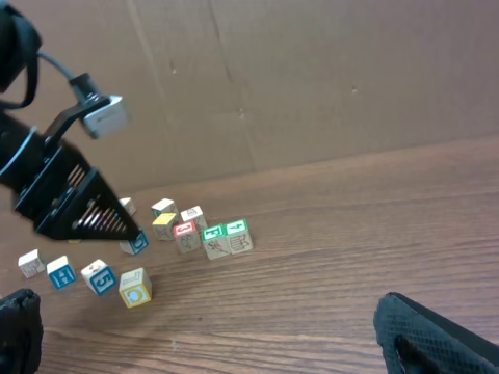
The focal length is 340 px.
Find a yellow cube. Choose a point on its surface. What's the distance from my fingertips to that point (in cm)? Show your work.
Where the fingertips would meet: pixel (215, 309), depth ≈ 9.5 cm
Yellow cube: pixel (134, 281), depth ≈ 39.7 cm
Ahead = object depth − fingertip depth = 39.7 − 9.5 = 30.2 cm
Right of the fingertips ≈ -9.6 cm
Down from the fingertips ≈ 7.8 cm
Total distance = √(ahead² + right² + down²) = √(30.2² + (-9.6)² + 7.8²) = 32.6 cm
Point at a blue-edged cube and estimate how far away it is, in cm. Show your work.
Location: (58, 268)
Edge pixels: (55, 261), (67, 285)
Span in the image = √((67 − 55)² + (285 − 261)²) = 27 px
True span ≈ 3.9 cm
Distance = focal length × true span / span in the image = 340 × 3.9 / 27 = 49.1 cm
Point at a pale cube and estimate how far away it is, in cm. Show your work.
Location: (188, 238)
Edge pixels: (182, 224), (192, 250)
Span in the image = √((192 − 182)² + (250 − 224)²) = 28 px
True span ≈ 3.9 cm
Distance = focal length × true span / span in the image = 340 × 3.9 / 28 = 47.4 cm
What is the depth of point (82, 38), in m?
0.635
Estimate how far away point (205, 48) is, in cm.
57.6
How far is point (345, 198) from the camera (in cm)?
47.2
